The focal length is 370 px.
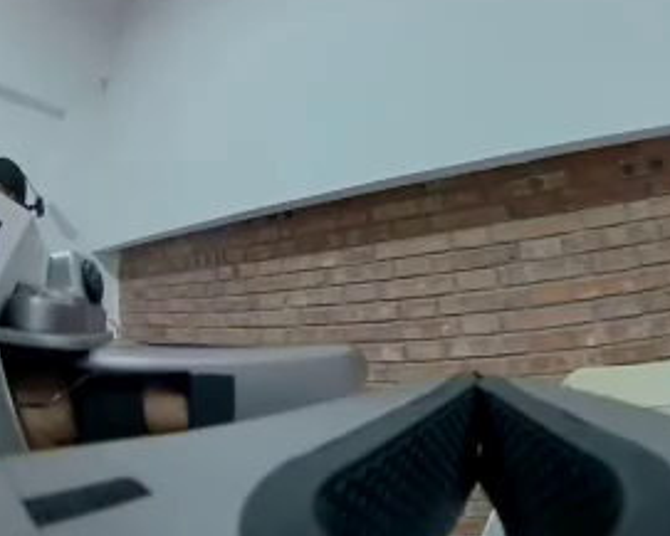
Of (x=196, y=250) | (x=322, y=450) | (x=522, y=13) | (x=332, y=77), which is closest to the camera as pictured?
(x=322, y=450)

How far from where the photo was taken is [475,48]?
776 millimetres

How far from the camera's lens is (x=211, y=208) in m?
1.304

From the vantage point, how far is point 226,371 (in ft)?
0.384

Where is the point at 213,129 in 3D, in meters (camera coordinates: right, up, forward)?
(-0.430, 0.447, 1.281)

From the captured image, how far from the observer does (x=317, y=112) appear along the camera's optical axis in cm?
103.7

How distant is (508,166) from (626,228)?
0.355 meters

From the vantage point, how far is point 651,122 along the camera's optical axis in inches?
21.78

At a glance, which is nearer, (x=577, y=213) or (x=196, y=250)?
(x=577, y=213)

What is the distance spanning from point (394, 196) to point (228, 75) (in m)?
0.709

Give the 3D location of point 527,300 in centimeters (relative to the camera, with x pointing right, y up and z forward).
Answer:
(46.8, -9.5, 85.4)

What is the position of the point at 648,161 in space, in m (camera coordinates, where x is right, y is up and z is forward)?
(0.744, 0.244, 0.657)

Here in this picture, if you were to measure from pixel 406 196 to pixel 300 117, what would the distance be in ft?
1.266

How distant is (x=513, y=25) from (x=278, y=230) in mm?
992

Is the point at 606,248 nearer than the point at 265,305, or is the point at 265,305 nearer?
the point at 606,248

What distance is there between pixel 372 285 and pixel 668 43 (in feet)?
3.392

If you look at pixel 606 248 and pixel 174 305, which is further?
pixel 174 305

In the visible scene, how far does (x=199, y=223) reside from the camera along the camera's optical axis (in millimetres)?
1377

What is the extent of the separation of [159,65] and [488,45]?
1.346 m

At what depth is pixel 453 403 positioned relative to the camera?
10.2cm

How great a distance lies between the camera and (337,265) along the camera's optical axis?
1.203m

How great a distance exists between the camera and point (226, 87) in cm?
123.3

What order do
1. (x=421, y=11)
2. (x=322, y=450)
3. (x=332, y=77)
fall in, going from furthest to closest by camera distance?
(x=332, y=77) > (x=421, y=11) > (x=322, y=450)
